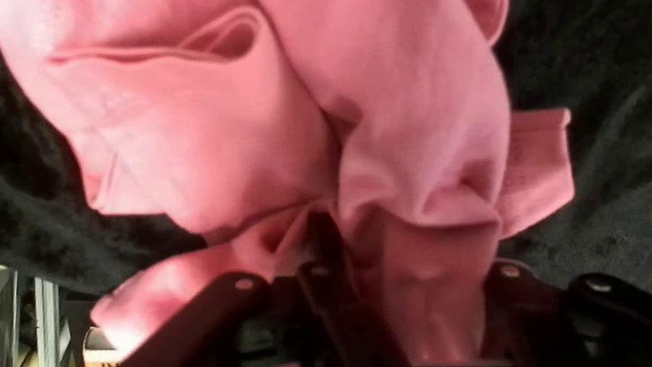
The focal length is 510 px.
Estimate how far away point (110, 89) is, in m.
0.129
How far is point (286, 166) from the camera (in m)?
0.139
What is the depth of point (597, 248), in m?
0.192
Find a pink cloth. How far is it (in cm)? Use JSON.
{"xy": [251, 60], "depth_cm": 12.1}
